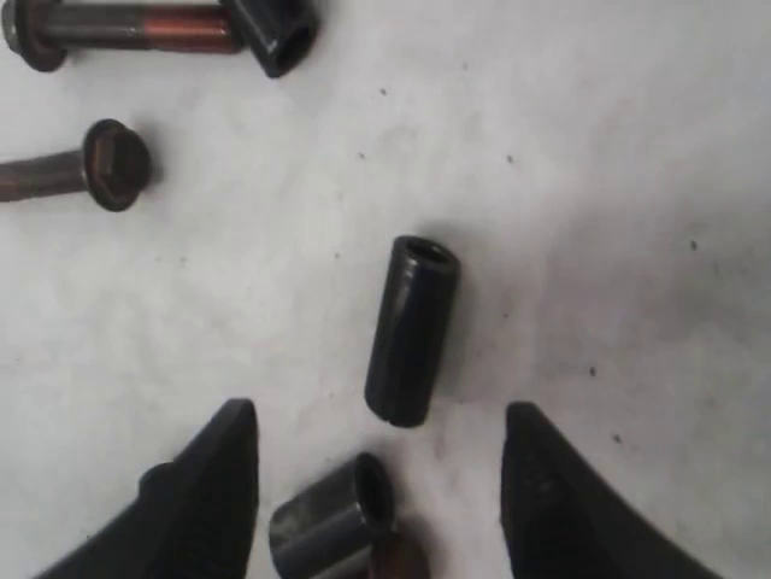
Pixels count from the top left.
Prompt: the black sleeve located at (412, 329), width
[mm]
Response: Best guess: 16 mm.

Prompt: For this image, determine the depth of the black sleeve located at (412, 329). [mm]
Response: 134 mm from the camera.

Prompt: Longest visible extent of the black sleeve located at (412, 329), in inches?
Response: 1.8 in, roughly.

